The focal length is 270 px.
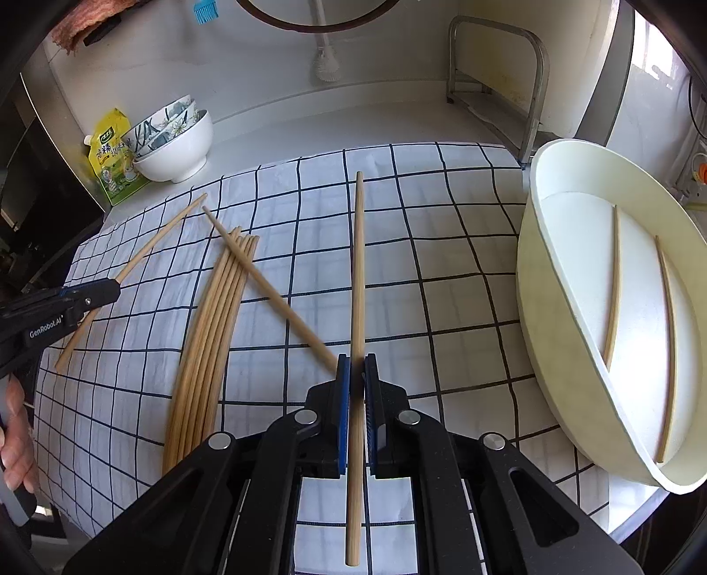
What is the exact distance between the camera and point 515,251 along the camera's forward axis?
18.9cm

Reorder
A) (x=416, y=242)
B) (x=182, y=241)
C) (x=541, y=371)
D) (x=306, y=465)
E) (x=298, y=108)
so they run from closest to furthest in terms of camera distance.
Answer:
(x=306, y=465) < (x=541, y=371) < (x=416, y=242) < (x=182, y=241) < (x=298, y=108)

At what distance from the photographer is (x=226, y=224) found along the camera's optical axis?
0.24 meters

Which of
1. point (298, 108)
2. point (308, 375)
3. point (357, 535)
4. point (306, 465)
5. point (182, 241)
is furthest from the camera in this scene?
point (298, 108)

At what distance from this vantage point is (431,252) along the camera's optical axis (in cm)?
19.8

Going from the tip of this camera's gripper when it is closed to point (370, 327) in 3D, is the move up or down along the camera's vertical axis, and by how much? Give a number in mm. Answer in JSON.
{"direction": "up", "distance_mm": 20}

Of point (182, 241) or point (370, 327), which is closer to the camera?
point (370, 327)

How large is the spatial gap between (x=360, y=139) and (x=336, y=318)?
0.25 metres

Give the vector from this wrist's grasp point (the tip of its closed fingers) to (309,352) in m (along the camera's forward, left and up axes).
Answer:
(0.044, 0.031, 0.004)

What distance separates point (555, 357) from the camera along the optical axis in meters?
0.10

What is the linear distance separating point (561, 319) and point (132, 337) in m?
0.32

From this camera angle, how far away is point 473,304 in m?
0.17

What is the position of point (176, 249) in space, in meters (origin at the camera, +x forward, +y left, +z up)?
(0.242, 0.192, 0.056)

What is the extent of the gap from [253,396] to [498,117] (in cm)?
42.1

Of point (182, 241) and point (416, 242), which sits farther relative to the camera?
point (182, 241)

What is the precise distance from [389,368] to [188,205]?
28.6 cm

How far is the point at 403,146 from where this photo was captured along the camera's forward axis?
0.23 meters

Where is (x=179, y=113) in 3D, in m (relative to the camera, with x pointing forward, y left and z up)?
(0.231, 0.227, 0.243)

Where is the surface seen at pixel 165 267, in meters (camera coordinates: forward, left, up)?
(0.232, 0.197, 0.036)

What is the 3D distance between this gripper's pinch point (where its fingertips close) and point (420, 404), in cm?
4.8

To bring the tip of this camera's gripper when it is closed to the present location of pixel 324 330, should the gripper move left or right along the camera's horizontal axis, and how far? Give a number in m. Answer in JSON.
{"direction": "left", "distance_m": 0.022}

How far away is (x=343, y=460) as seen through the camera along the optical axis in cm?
6.7

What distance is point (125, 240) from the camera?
27.0 centimetres

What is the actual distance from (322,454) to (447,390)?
10.5 centimetres

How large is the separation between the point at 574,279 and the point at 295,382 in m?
0.21

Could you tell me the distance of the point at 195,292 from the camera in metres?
0.21

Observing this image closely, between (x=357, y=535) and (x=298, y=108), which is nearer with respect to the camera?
(x=357, y=535)
